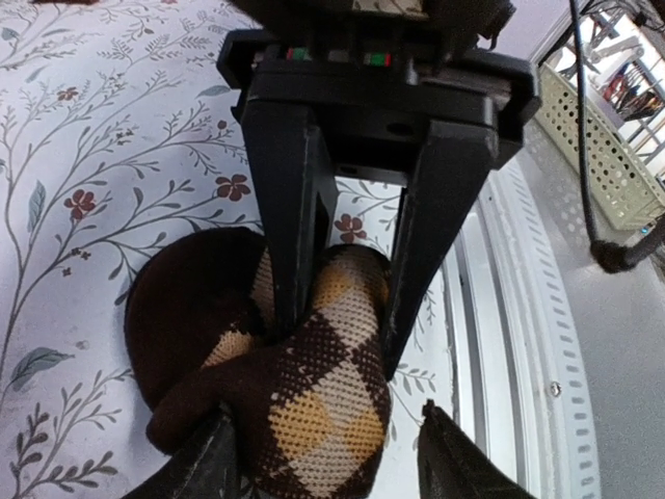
Please report the distance between the lens and the spot at (538, 175).
A: 341 mm B: 173 mm
A: 341 mm

Please report the distance between the lens and the spot at (272, 237).
A: 44 mm B: 97 mm C: 20 mm
B: 97 mm

Please report the distance between the lens and the spot at (217, 271).
A: 370 mm B: 68 mm C: 210 mm D: 119 mm
D: 119 mm

